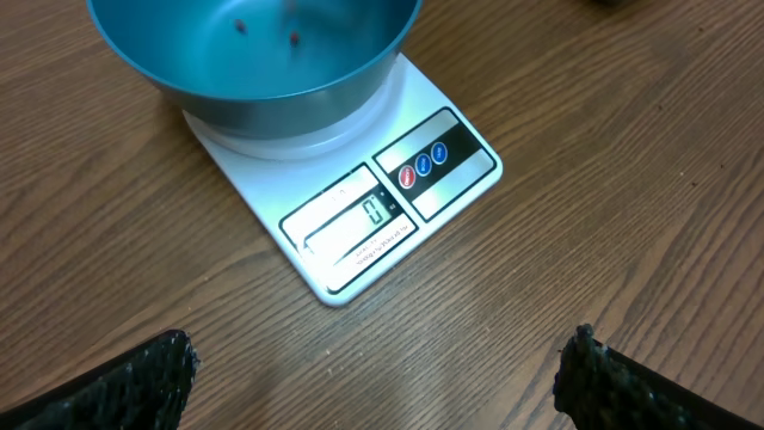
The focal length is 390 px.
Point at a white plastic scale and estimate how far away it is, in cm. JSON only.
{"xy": [351, 203], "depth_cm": 24.0}
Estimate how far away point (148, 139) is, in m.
0.269
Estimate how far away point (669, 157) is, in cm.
29.3
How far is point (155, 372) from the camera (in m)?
0.080
